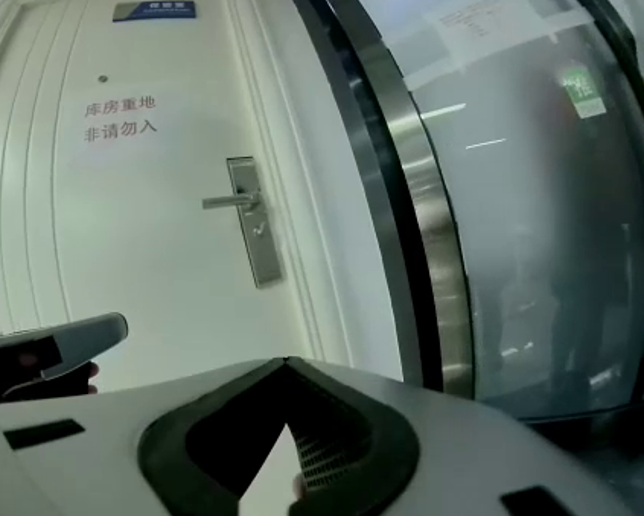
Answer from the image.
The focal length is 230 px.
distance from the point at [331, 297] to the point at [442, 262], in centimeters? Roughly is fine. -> 35 cm.
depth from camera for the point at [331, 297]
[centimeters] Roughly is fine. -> 57 cm.
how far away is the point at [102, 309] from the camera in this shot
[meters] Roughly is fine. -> 0.34 m.
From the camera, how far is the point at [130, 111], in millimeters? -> 376 mm.
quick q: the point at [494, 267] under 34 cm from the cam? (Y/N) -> N.
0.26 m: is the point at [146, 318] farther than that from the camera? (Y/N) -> Y.
